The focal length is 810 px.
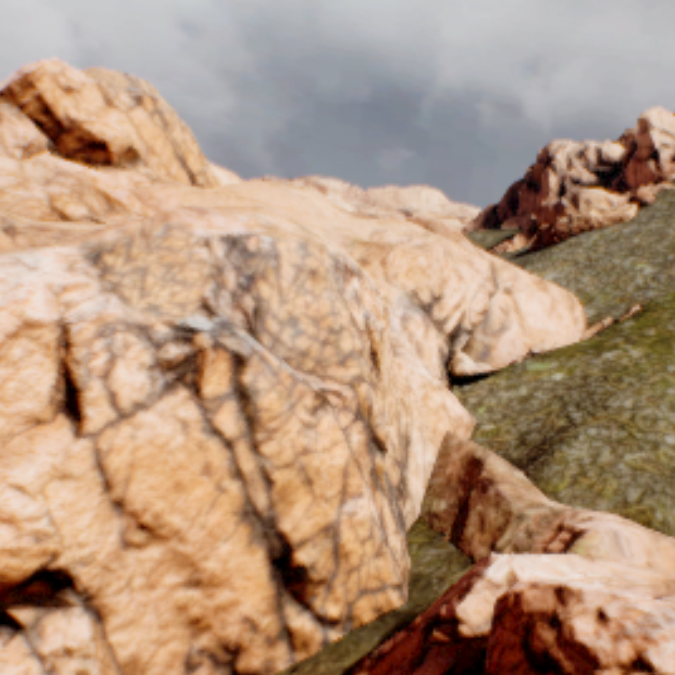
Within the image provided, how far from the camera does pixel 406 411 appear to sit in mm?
36538

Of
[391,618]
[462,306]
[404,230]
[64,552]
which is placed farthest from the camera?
[404,230]

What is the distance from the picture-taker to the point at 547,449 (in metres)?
36.6

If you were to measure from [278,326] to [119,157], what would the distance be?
2453cm

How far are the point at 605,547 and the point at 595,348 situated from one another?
68.8ft

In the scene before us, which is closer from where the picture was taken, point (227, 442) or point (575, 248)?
point (227, 442)

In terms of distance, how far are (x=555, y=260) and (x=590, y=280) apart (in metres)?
6.59

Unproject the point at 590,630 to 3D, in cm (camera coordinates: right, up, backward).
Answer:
(590, -683, -1756)

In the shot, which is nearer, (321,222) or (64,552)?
(64,552)

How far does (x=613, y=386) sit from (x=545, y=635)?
24628mm

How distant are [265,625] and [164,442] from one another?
24.1 feet

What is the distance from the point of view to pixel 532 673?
18.2 metres

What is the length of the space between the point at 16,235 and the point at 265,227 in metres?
9.35

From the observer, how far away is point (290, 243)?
30.1 m

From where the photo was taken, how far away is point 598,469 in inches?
1342

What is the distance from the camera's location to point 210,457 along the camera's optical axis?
83.2 ft

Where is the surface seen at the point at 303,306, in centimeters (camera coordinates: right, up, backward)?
(-103, 102, -2976)

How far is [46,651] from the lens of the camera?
868 inches

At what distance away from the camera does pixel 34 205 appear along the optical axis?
37124mm

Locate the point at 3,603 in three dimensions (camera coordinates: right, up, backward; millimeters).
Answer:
(-8752, -7216, -22452)

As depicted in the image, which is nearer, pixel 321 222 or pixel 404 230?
pixel 321 222

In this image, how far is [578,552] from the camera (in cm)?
2732

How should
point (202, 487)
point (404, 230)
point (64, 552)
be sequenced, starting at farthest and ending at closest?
point (404, 230) > point (202, 487) > point (64, 552)
